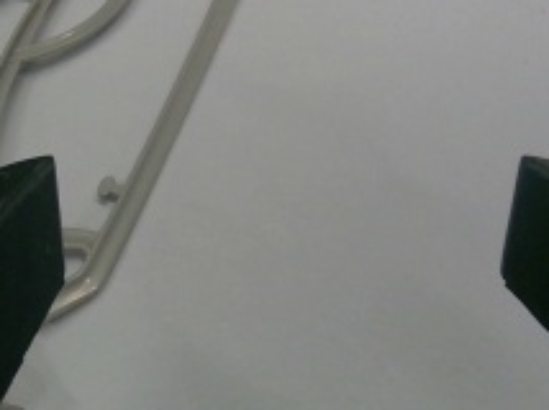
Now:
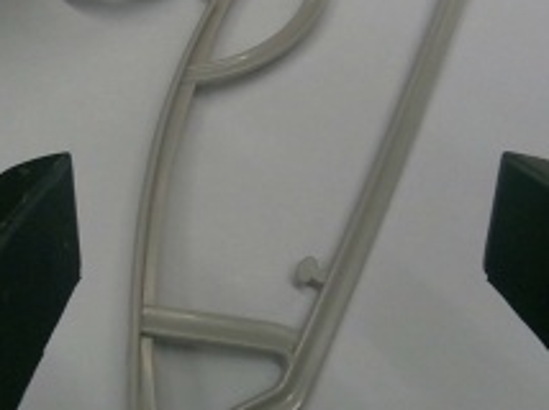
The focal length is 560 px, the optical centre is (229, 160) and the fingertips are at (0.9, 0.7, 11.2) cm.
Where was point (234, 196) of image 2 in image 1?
[51, 142]
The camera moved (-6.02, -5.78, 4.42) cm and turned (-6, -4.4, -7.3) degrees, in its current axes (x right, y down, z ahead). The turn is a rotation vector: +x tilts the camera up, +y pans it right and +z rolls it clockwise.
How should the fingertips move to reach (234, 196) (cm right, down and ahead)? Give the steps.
In image 1: (51, 142)
Lens distortion: small
With the camera's turn undone = (51, 142) rotated by (6, 4.4, 7.3) degrees = (103, 64)
Parallax in y = 64 - 196 = -132 px
Pixels from centre = 64 - 160 = -96 px
Depth = (focal length · move down - pixels from centre · move ahead) / parallax = (560 · (-5.78) - (-96) · 4.42) / (-132) = (-3236.8 - (-424.32)) / (-132) = -2812.48 / (-132) = 21.3 cm
Right of the camera = (x - centre x) · depth / focal length = (234 - 229) · 21.3 / 560 = 0.2 cm
Down from the camera = (y - centre y) · depth / focal length = (196 - 160) · 21.3 / 560 = 1.4 cm
Offset = (right, down, depth) - fingertips = (0.2, 1.4, 21.3) - (0.9, 0.7, 11.2) = (-0.7, 0.7, 10.1) cm
Between the fingers? no
